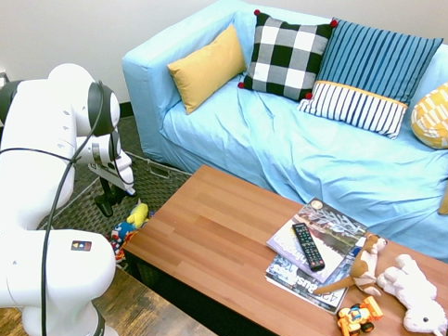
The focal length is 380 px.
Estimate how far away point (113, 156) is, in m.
1.121
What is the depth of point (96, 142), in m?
1.099
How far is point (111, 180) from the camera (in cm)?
129.1
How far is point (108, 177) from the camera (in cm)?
129.3
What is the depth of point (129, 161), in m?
1.242
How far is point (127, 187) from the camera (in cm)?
126.2
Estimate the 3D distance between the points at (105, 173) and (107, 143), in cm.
21.2
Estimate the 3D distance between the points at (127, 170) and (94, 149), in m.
0.165
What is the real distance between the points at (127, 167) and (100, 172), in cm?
12.3
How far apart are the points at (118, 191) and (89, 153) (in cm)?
24.5
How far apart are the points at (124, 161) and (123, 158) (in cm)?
1.3
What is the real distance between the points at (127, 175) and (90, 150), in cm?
17.6
